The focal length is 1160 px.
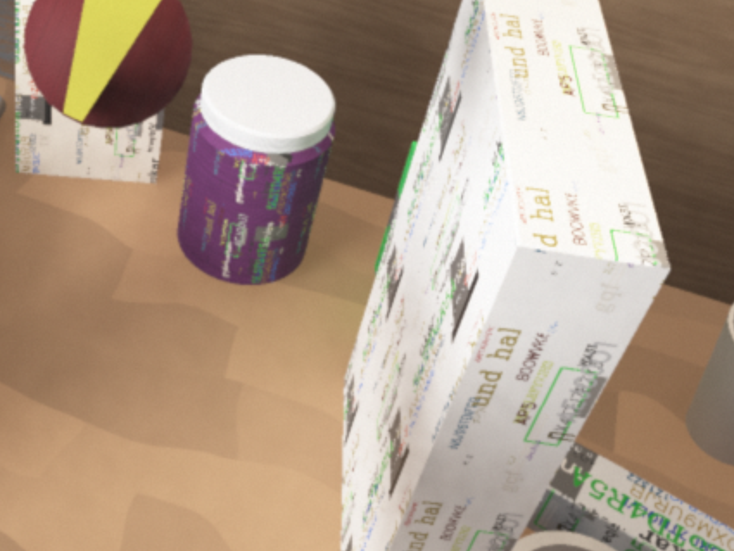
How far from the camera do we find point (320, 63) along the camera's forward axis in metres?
1.13

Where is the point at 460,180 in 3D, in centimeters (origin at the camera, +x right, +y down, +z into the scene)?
(3.8, -3.9, 48.0)

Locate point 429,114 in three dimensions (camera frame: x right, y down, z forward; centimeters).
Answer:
(3.0, -7.8, 57.0)

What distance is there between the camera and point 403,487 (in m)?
0.50

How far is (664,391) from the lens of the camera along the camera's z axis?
2.534 feet

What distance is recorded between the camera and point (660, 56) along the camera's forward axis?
1.05m

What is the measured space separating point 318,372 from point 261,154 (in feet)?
0.46

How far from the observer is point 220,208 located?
0.71 m

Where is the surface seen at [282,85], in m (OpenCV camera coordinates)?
(-0.051, -0.115, 0.703)

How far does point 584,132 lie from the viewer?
43.2cm

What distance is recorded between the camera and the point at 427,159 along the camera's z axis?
0.56 m

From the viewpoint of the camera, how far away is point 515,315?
40.5 centimetres

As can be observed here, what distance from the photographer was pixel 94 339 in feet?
2.29
